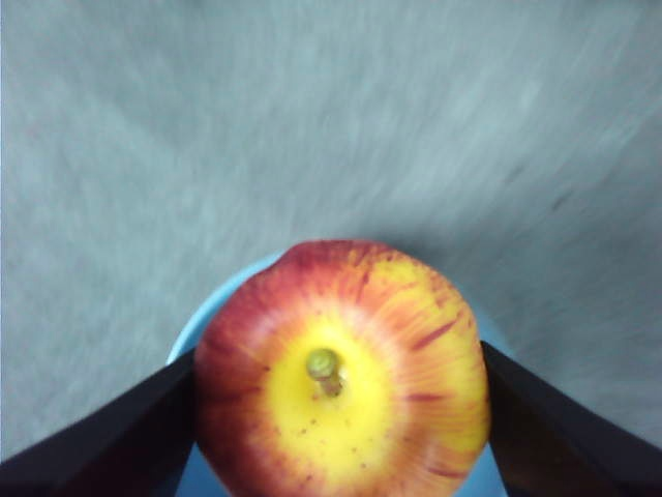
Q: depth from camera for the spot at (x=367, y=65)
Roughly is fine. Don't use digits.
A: Twenty-four centimetres.
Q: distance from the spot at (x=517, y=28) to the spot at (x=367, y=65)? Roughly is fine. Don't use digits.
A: Eight centimetres.
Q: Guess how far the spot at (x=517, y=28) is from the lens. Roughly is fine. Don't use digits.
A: Twenty-four centimetres.
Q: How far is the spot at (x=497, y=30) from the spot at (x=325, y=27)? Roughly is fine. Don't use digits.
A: Nine centimetres.
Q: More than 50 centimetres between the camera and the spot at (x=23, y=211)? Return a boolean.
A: False
